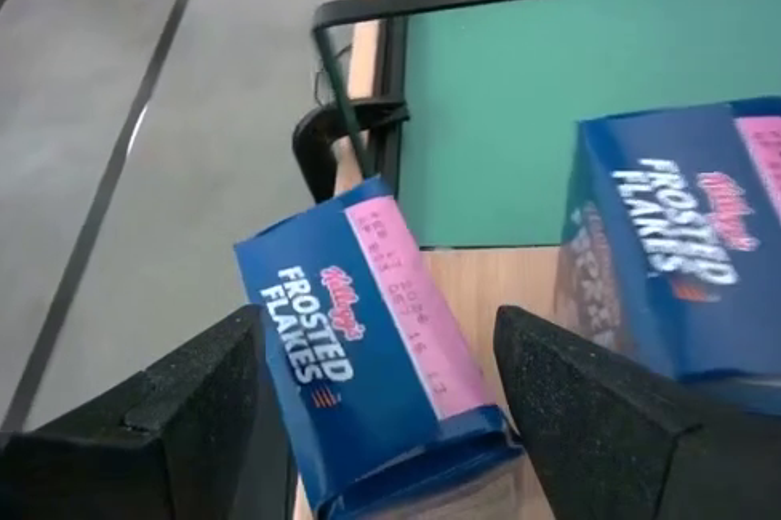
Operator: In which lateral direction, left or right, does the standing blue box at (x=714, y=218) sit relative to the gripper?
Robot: right
